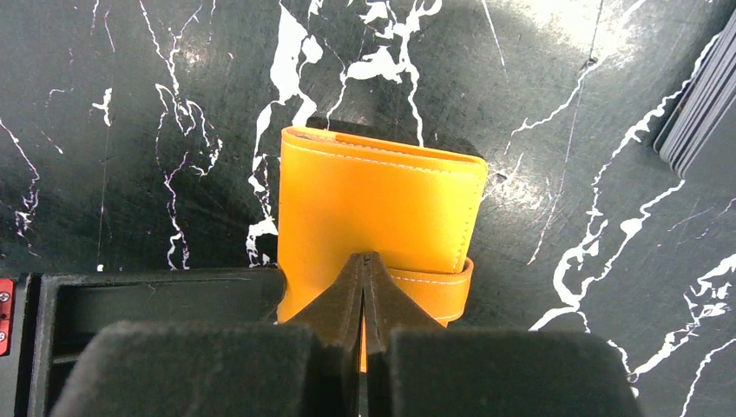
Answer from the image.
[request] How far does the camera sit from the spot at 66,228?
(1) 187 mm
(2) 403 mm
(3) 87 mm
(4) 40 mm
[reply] 1
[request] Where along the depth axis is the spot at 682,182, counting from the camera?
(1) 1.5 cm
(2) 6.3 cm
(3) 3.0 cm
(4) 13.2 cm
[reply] 4
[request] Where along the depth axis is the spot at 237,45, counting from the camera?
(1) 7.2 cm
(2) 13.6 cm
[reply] 2
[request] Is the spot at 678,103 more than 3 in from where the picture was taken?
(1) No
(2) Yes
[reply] 2
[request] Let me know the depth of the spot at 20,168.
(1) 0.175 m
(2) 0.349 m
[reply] 1
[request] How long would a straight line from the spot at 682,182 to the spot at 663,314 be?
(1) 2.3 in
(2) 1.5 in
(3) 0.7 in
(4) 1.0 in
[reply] 1
